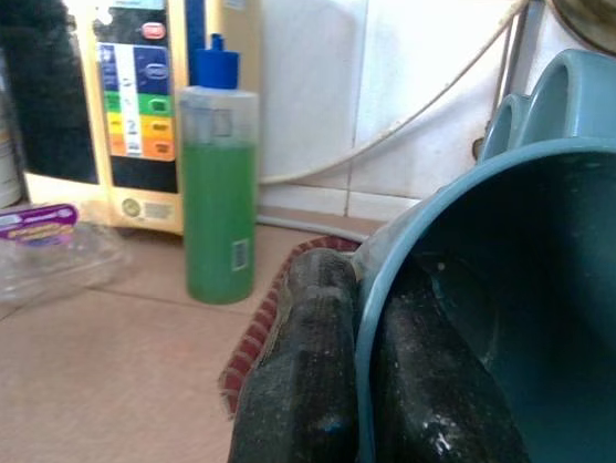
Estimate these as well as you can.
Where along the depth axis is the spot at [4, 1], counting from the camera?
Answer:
408 mm
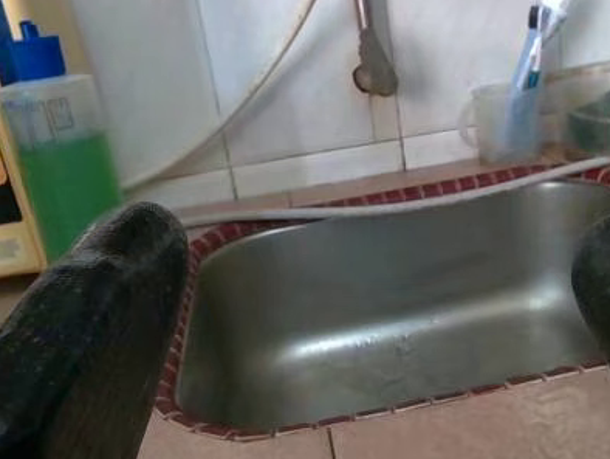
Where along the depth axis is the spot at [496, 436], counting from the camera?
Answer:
282 mm
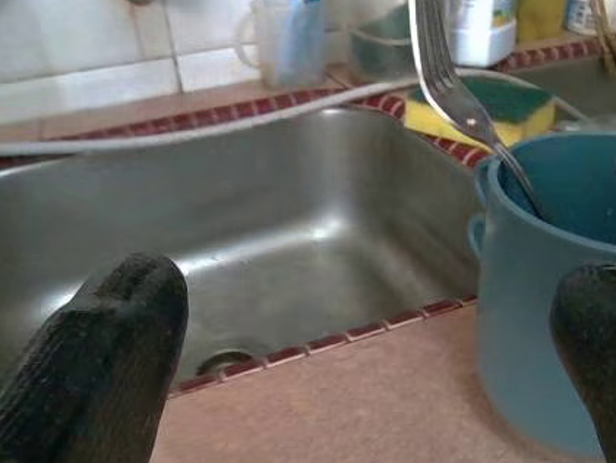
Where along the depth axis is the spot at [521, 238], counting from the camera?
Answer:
173 mm
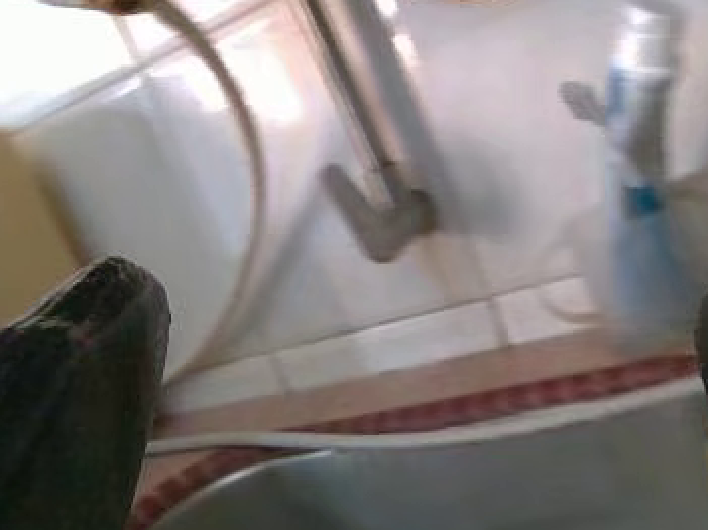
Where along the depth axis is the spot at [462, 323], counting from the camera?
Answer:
567 mm
